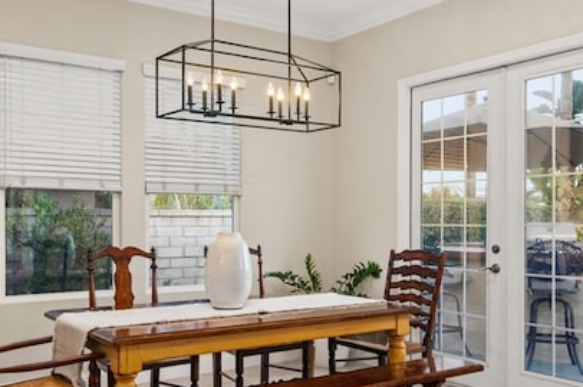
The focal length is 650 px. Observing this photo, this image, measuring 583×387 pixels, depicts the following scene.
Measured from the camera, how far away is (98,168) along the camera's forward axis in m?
4.78

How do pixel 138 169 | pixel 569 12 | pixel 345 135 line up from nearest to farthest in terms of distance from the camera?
1. pixel 569 12
2. pixel 138 169
3. pixel 345 135

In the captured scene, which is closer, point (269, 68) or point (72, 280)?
point (72, 280)

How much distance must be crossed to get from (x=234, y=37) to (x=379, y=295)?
2.52 m

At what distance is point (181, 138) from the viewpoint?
5.24 m

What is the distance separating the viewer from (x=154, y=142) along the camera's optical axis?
5.08 m

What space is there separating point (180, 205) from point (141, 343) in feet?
8.79

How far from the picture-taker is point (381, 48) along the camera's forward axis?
5575mm

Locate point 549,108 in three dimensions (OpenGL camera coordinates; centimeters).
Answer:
(171, 57, -438)

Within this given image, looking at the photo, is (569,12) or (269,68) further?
(269,68)

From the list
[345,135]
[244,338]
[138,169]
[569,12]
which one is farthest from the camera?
[345,135]

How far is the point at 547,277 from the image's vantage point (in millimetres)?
4341

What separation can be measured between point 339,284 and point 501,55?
2.43 m

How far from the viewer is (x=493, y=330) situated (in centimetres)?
466

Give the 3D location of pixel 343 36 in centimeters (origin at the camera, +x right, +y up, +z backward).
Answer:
(48, 144, -598)

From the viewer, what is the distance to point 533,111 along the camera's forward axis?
14.7 feet

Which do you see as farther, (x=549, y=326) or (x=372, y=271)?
(x=372, y=271)

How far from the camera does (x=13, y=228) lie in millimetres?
4474

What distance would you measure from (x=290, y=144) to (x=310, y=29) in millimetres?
1076

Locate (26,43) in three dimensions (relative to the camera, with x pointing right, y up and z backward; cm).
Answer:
(-186, 105, -450)

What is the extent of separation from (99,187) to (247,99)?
5.04ft

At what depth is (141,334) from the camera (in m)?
2.66

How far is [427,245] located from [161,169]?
221cm
